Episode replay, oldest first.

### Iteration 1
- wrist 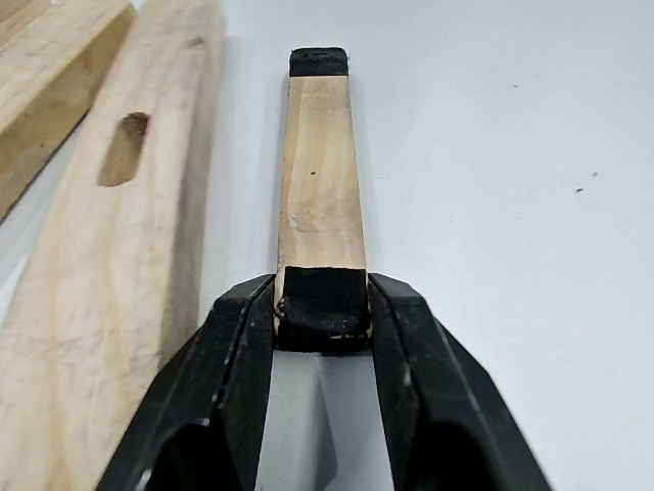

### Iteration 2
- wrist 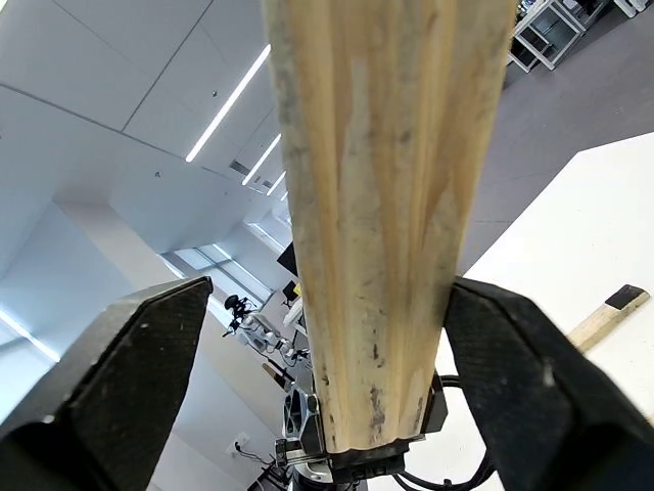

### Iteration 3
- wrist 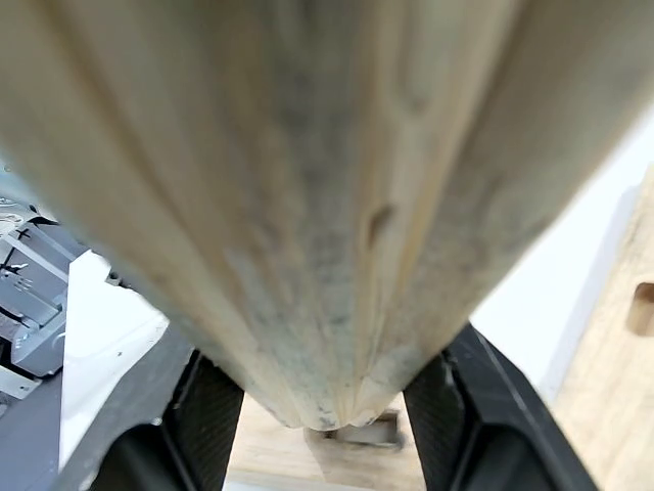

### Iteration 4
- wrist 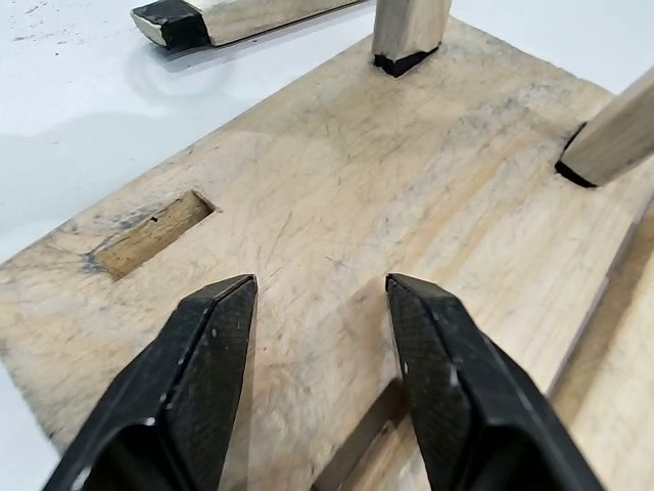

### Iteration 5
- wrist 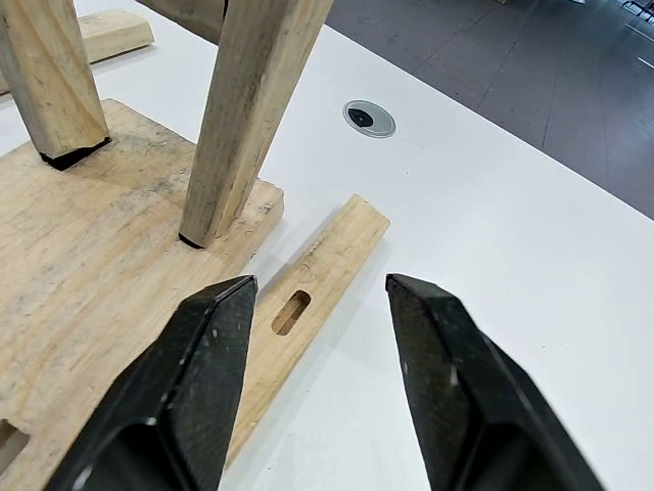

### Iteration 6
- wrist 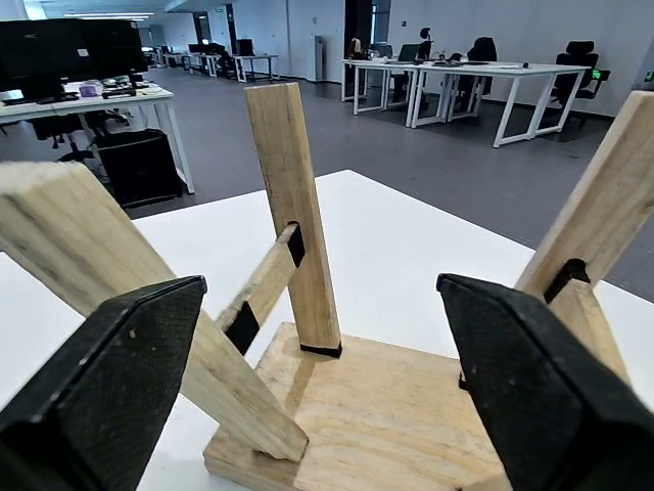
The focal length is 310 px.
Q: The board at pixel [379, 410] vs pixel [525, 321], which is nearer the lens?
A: Pixel [525, 321].
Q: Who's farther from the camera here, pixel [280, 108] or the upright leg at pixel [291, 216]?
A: The upright leg at pixel [291, 216].
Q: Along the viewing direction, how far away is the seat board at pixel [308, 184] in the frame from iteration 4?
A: 123 millimeters.
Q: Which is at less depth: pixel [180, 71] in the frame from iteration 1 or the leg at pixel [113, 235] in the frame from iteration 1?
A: The leg at pixel [113, 235] in the frame from iteration 1.
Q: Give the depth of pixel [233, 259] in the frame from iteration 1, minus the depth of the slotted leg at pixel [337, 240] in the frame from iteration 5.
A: -86 millimeters.
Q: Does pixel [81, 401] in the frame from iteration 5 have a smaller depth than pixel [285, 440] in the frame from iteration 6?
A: Yes.
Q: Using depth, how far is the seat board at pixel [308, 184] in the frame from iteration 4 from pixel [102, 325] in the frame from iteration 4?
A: 83 millimeters.
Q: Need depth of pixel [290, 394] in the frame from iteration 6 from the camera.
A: 247 millimeters.
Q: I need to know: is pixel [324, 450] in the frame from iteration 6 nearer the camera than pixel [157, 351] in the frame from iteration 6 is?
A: No.
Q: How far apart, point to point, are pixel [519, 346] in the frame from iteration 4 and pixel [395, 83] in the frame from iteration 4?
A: 131 millimeters.
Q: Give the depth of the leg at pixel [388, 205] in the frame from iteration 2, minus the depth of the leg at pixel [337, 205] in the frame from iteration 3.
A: 28 millimeters.
